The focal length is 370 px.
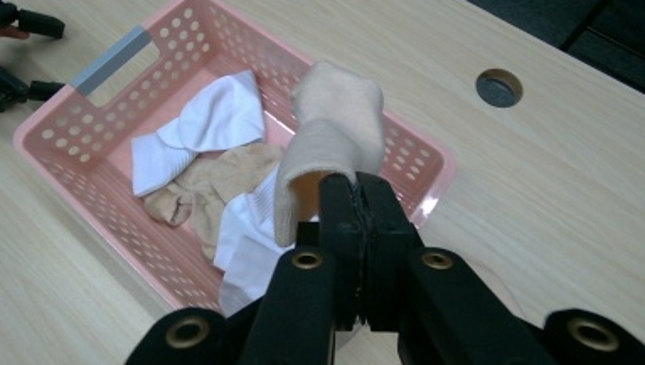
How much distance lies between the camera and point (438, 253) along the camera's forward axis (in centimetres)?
7.4

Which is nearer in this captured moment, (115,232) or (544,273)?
(115,232)

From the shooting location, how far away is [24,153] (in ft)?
0.932

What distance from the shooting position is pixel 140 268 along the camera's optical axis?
251 millimetres

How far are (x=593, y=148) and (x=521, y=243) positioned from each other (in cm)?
12.9

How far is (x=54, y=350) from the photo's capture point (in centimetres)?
31.1

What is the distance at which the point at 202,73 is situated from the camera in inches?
15.79

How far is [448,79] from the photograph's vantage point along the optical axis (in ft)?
1.295

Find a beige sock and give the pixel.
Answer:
[334, 137]

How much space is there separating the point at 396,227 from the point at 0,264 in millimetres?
413

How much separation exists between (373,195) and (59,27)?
0.485m

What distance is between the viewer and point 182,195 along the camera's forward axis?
1.097ft

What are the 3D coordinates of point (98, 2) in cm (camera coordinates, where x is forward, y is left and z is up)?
(44.4, 27.6, 22.2)

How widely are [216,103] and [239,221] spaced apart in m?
0.128

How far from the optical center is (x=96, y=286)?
0.328 m

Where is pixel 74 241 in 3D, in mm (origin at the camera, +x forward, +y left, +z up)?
(342, 234, -56)

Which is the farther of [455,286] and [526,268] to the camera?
[526,268]

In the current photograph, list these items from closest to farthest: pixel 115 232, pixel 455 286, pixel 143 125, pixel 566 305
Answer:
pixel 455 286 < pixel 115 232 < pixel 566 305 < pixel 143 125
